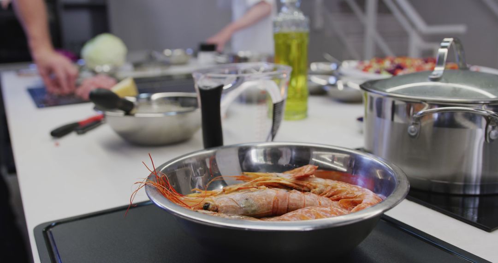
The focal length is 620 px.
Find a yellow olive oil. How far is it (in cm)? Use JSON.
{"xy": [299, 75], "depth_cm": 112.1}
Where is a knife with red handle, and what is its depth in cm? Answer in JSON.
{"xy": [74, 126], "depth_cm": 109.2}
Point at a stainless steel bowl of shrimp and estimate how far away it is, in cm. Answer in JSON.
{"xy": [277, 196], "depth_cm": 60.6}
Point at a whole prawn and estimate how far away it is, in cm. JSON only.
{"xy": [316, 187], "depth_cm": 65.4}
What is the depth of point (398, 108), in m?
0.747
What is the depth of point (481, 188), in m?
0.731
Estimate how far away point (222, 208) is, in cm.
60.2
